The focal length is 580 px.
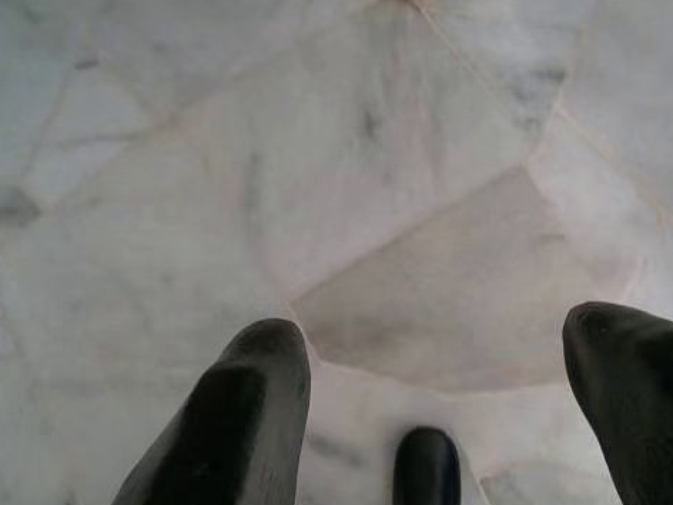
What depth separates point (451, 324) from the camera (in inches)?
27.06

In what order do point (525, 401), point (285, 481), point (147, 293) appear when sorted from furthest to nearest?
point (147, 293), point (525, 401), point (285, 481)

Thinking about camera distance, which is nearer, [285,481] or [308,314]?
[285,481]

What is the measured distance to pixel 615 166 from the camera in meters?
0.717

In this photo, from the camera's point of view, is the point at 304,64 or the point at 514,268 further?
the point at 304,64

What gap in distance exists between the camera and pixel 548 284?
68.2cm

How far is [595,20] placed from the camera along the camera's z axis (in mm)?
796

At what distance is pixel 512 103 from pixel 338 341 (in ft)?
1.278

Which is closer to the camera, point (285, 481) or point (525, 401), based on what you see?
point (285, 481)

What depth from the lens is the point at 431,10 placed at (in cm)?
82.8

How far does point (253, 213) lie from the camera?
30.48 inches

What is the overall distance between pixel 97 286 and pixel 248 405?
2.552 ft

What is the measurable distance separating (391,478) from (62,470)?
15.78 inches

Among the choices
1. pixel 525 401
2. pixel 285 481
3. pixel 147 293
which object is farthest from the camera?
pixel 147 293

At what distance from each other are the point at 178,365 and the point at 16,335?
227 millimetres

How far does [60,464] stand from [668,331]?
2.594 feet

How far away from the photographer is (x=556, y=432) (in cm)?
63.6

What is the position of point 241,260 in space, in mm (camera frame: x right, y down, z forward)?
(-120, 10, 757)

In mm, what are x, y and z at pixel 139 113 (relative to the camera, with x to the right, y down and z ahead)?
(-283, -200, 867)

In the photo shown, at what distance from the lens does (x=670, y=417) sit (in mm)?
64

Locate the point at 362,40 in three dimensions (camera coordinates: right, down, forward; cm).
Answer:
(3.9, -30.0, 82.9)

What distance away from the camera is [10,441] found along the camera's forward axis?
2.433 feet

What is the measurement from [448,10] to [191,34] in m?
0.381
